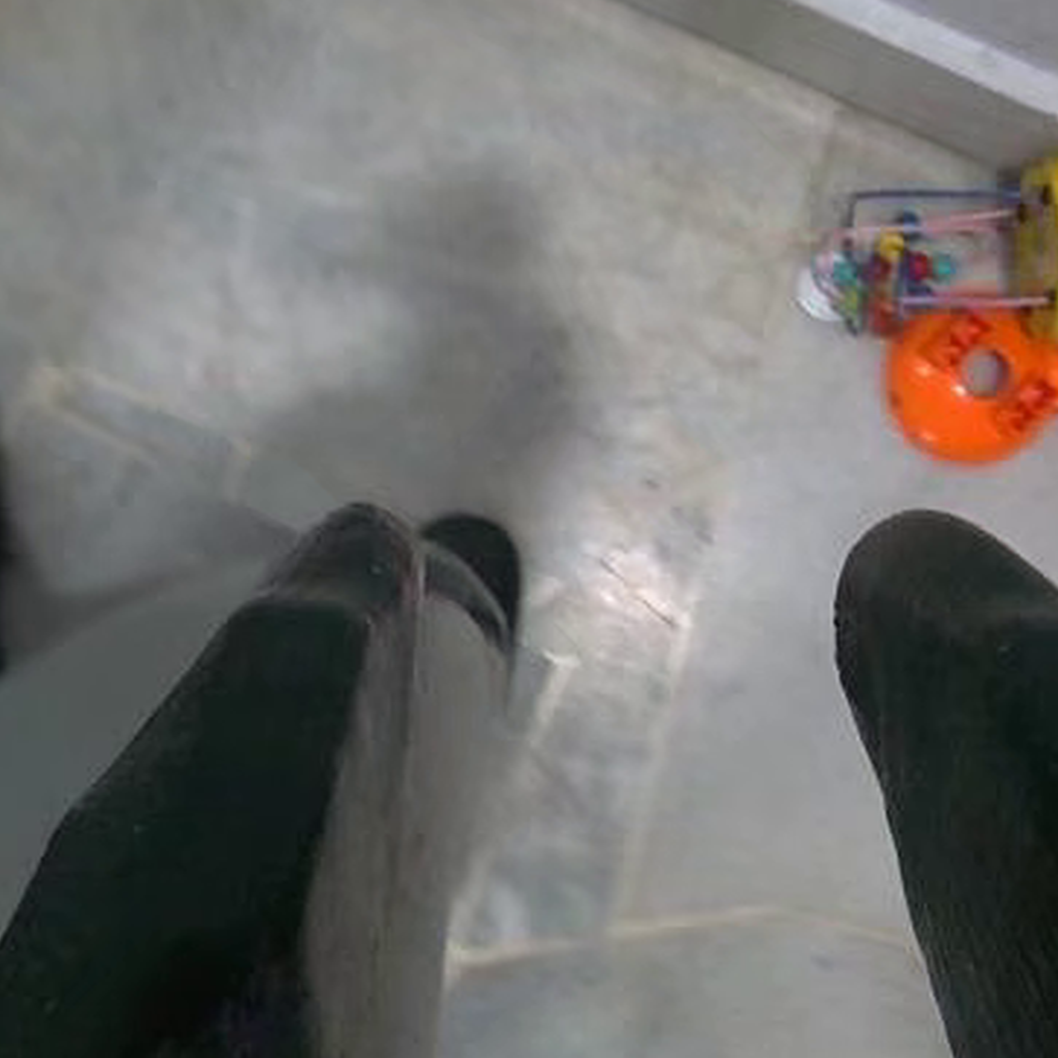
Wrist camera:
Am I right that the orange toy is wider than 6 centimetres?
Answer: Yes
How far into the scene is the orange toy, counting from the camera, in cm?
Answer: ~60.9 centimetres
